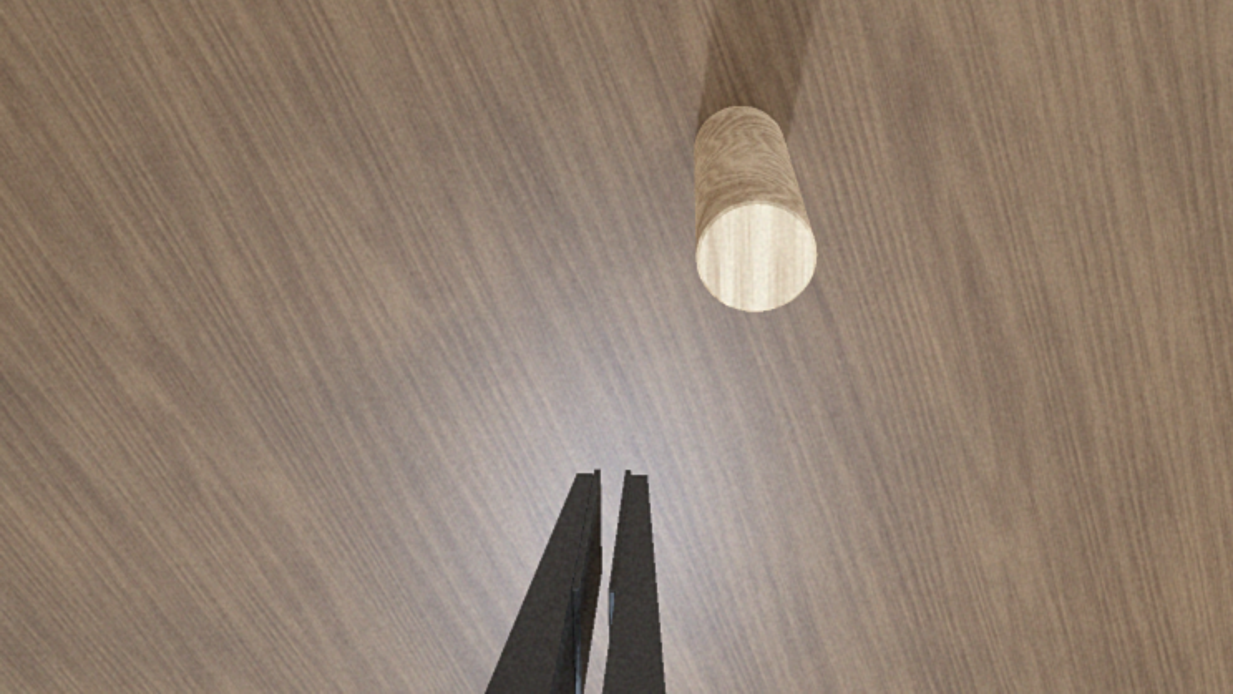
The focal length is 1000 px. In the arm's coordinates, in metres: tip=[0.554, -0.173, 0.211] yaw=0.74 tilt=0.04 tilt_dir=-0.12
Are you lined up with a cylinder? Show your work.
Cylinder: pixel (749, 213)
Spot straight below the gripper: (650, 170)
Gap right in the picture ≈ 0.021 m
Gap up in the picture ≈ 0.015 m, ignoring height (the point only appears below the landing spot because of the viewpoint)
Picture right, in the arm's axes = (cos(yaw), sin(yaw)) = (cos(0.74), sin(0.74)) = (0.738, 0.674)
Picture up, in the arm's axes = (-sin(yaw), cos(yaw)) = (-0.674, 0.738)
Move = gap right · picture right + gap up · picture up = 0.021 · (0.738, 0.674) + 0.015 · (-0.674, 0.738) = (0.005, 0.025) m
Goal = tip + move = (0.554, -0.173) + (0.005, 0.025) = (0.559, -0.148) m
Distance to move = √(0.005² + 0.025²) = 0.025 m
Lined up (within 0.02 m)? 0.025 ≥ 0.02, so no
